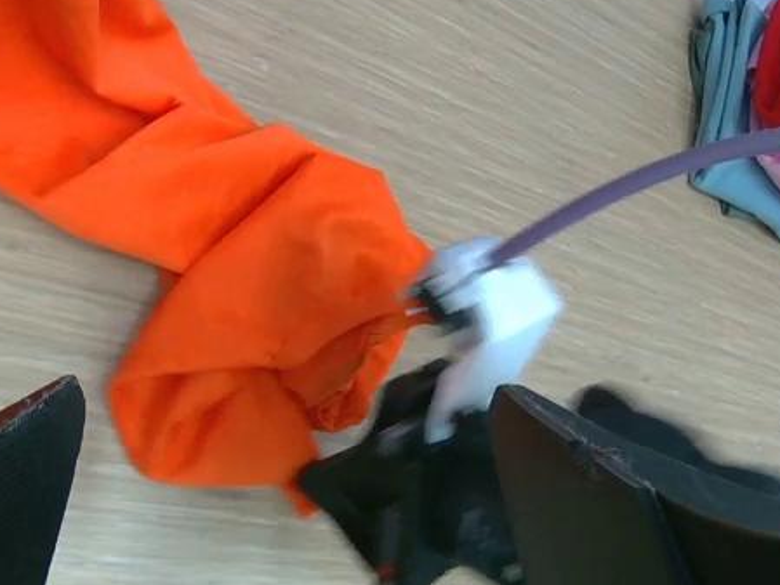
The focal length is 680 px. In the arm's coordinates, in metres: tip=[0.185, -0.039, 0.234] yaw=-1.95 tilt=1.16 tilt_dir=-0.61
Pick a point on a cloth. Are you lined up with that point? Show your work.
Cloth: pixel (52, 73)
Going straight down, the gripper lands at: (86, 435)
Error right in the image ≈ -0.036 m
Error up in the image ≈ 0.166 m
Image right, in the arm's axes = (cos(yaw), sin(yaw)) = (cos(-1.95), sin(-1.95)) = (-0.370, -0.929)
Image up, in the arm's axes = (-sin(yaw), cos(yaw)) = (0.929, -0.370)
Move = error right × image right + error up × image up = -0.036 × (-0.370, -0.929) + 0.166 × (0.929, -0.370) = (0.168, -0.028) m
Goal = tip + move = (0.185, -0.039) + (0.168, -0.028) = (0.353, -0.067) m
Length of the move = √(0.168² + (-0.028)²) = 0.170 m
Lined up (within 0.02 m)? 0.170 ≥ 0.02, so no
